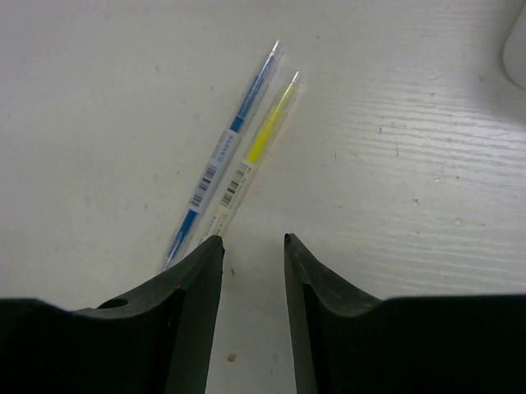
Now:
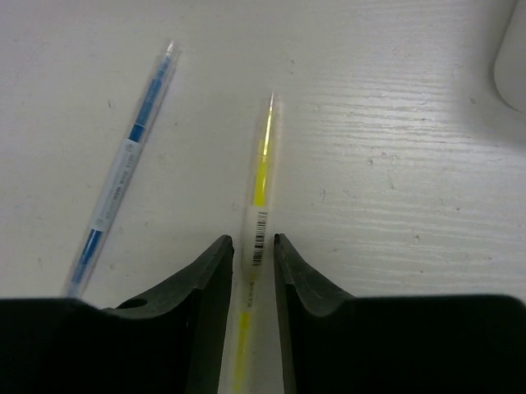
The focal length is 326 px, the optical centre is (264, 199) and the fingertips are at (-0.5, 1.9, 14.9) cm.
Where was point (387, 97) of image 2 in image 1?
[400, 72]
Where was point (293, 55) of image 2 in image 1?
[319, 31]
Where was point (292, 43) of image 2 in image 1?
[320, 20]
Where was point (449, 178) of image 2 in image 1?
[453, 149]
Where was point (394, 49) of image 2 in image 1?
[412, 29]
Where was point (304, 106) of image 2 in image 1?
[324, 77]
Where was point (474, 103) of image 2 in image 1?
[483, 81]
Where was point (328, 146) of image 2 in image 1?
[341, 114]
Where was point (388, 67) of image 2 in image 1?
[404, 45]
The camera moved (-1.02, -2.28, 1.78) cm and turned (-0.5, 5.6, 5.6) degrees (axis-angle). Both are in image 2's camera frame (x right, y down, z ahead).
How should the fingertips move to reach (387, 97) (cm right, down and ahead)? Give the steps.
Same point in image 1: (400, 72)
Lens distortion: small
With the camera's turn undone = (400, 72) rotated by (0.5, -5.6, -5.6) degrees = (352, 62)
Disparity in x = 352 - 387 = -35 px
Pixels from centre = 352 - 264 = 88 px
Depth = (focal length * move right - pixels from centre * move ahead) / disparity = (326 * (-1.02) - 88 * 1.78) / (-35) = (-332.52 - 156.64) / (-35) = -489.16 / (-35) = 14.0 cm
Right of the camera = (x - centre x) * depth / focal length = (387 - 264) * 14.0 / 326 = 5.3 cm
Down from the camera = (y - centre y) * depth / focal length = (97 - 199) * 14.0 / 326 = -4.4 cm
Offset = (right, down, depth) - fingertips = (5.3, -4.4, 14.0) - (-0.5, 1.9, 14.9) = (5.8, -6.3, -0.9) cm
Between the fingers? no
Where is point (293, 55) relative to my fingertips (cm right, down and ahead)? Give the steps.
Same point in image 1: (319, 31)
Lens distortion: small
With the camera's turn undone = (319, 31) rotated by (0.5, -5.6, -5.6) degrees = (270, 26)
Disparity in y = 26 - 55 = -29 px
Pixels from centre = 26 - 199 = -173 px
Depth = (focal length * move down - pixels from centre * move ahead) / disparity = (326 * (-2.28) - (-173) * 1.78) / (-29) = (-743.28 - (-307.94)) / (-29) = -435.34 / (-29) = 15.0 cm
Right of the camera = (x - centre x) * depth / focal length = (293 - 264) * 15.0 / 326 = 1.3 cm
Down from the camera = (y - centre y) * depth / focal length = (55 - 199) * 15.0 / 326 = -6.6 cm
Offset = (right, down, depth) - fingertips = (1.3, -6.6, 15.0) - (-0.5, 1.9, 14.9) = (1.8, -8.5, 0.1) cm
Between the fingers? no
